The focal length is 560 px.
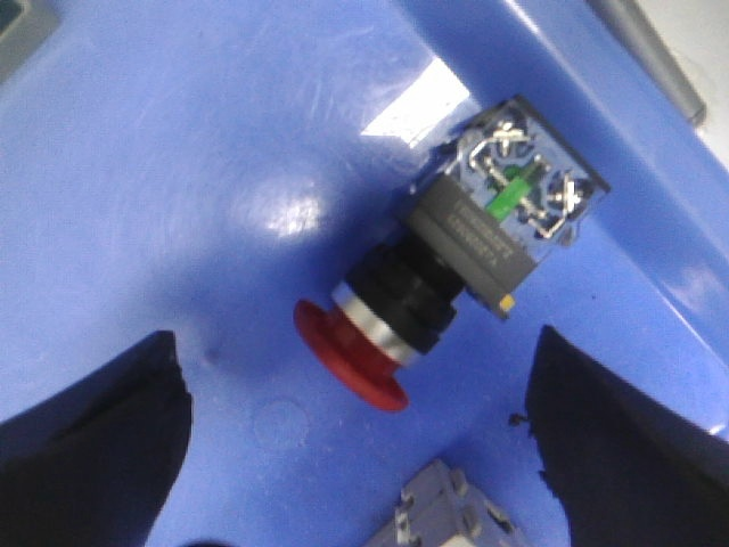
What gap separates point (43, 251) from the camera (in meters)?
0.164

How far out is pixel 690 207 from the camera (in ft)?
0.449

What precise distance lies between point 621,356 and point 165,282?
5.40 inches

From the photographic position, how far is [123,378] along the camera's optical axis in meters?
0.088

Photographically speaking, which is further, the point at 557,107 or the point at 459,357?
the point at 459,357

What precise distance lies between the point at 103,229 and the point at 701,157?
0.159 m

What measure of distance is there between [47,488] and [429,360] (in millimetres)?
117

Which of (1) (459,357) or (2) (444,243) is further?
(1) (459,357)

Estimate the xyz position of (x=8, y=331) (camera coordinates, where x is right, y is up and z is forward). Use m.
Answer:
(-0.106, -0.025, 0.167)

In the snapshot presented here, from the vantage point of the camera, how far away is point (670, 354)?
0.168m

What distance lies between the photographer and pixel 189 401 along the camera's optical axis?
0.350 feet

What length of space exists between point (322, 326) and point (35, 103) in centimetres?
10.4

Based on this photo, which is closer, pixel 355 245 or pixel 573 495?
pixel 573 495

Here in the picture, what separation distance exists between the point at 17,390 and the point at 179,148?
0.088 meters

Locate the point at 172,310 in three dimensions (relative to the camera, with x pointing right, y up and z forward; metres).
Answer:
(-0.057, -0.018, 0.166)

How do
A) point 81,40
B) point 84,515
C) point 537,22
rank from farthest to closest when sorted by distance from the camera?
point 81,40
point 537,22
point 84,515

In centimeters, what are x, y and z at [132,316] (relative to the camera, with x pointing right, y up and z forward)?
(-6.9, -2.0, 16.7)

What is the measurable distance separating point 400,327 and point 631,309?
7.8 cm

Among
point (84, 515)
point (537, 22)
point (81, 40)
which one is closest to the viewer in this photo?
point (84, 515)

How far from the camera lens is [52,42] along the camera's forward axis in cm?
15.7

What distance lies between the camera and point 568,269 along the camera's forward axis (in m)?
0.164

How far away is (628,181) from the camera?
143mm

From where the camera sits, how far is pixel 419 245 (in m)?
0.135
